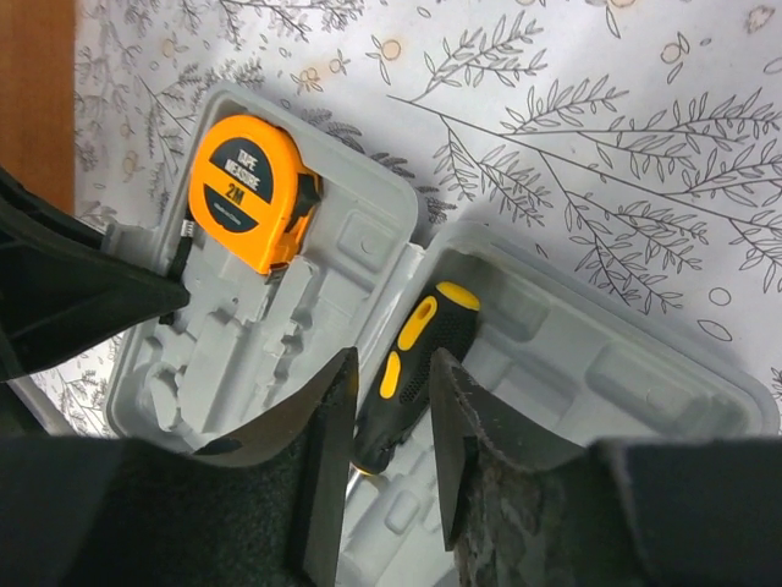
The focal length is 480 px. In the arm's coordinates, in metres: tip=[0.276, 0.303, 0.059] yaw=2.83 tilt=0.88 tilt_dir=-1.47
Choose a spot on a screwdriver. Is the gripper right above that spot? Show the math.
Screwdriver: at (444, 318)
Going straight down, the gripper lands at: (426, 344)
Offset right in the picture ~ 0.006 m
Offset up in the picture ~ 0.010 m
Picture right, in the arm's axes = (cos(yaw), sin(yaw)) = (cos(2.83), sin(2.83)) = (-0.952, 0.307)
Picture up, in the arm's axes = (-sin(yaw), cos(yaw)) = (-0.307, -0.952)
Move = offset right * picture right + offset up * picture up = 0.006 * (-0.952, 0.307) + 0.010 * (-0.307, -0.952) = (-0.009, -0.008) m
New position = tip + move = (0.276, 0.303) + (-0.009, -0.008) = (0.267, 0.295) m
Distance to move = sqrt((-0.009)**2 + (-0.008)**2) = 0.012 m
Lined up (within 0.02 m)? 0.012 < 0.02, so yes
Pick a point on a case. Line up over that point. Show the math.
Case: at (593, 369)
Going straight down, the gripper lands at: (426, 344)
Offset right in the picture ~ 0.055 m
Offset up in the picture ~ -0.008 m
Picture right, in the arm's axes = (cos(yaw), sin(yaw)) = (cos(2.83), sin(2.83)) = (-0.952, 0.307)
Picture up, in the arm's axes = (-sin(yaw), cos(yaw)) = (-0.307, -0.952)
Move = offset right * picture right + offset up * picture up = 0.055 * (-0.952, 0.307) + (-0.008) * (-0.307, -0.952) = (-0.050, 0.025) m
New position = tip + move = (0.276, 0.303) + (-0.050, 0.025) = (0.226, 0.328) m
Distance to move = sqrt((-0.050)**2 + 0.025**2) = 0.056 m
Lined up already (within 0.02 m)? 0.056 >= 0.02, so no
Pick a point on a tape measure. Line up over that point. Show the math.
Tape measure: at (253, 196)
Going straight down, the gripper lands at: (426, 344)
Offset right in the picture ~ -0.078 m
Offset up in the picture ~ 0.058 m
Picture right, in the arm's axes = (cos(yaw), sin(yaw)) = (cos(2.83), sin(2.83)) = (-0.952, 0.307)
Picture up, in the arm's axes = (-sin(yaw), cos(yaw)) = (-0.307, -0.952)
Move = offset right * picture right + offset up * picture up = -0.078 * (-0.952, 0.307) + 0.058 * (-0.307, -0.952) = (0.056, -0.079) m
New position = tip + move = (0.276, 0.303) + (0.056, -0.079) = (0.332, 0.224) m
Distance to move = sqrt(0.056**2 + (-0.079)**2) = 0.097 m
Lined up already (within 0.02 m)? 0.097 >= 0.02, so no
